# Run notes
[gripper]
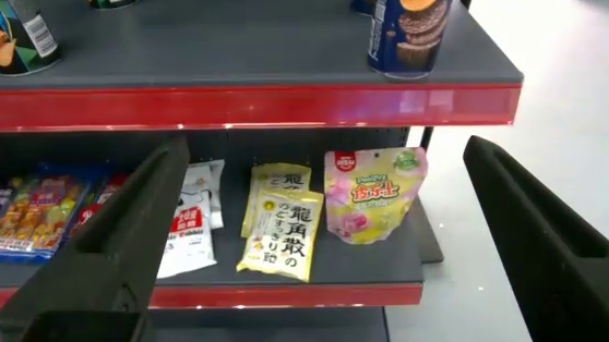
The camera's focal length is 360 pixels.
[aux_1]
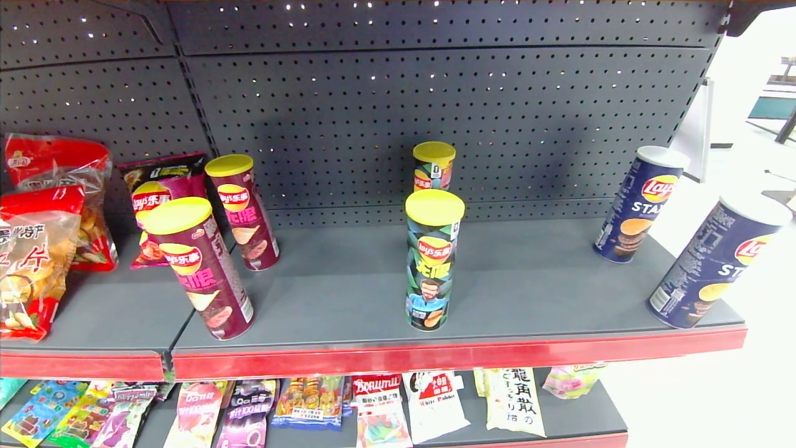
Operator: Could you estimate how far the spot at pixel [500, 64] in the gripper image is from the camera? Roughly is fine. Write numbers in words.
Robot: Thirty-five centimetres
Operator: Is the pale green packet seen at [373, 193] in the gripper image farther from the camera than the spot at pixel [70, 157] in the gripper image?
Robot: No
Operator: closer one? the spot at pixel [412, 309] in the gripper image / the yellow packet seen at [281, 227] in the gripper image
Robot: The yellow packet seen at [281, 227] in the gripper image
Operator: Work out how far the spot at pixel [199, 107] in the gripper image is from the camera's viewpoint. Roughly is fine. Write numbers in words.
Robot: Thirty-three centimetres
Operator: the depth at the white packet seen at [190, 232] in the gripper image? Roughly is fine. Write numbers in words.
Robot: Sixty-eight centimetres
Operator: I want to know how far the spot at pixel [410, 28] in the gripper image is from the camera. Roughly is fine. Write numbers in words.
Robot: Thirty centimetres
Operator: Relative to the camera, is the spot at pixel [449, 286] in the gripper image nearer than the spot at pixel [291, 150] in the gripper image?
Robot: No
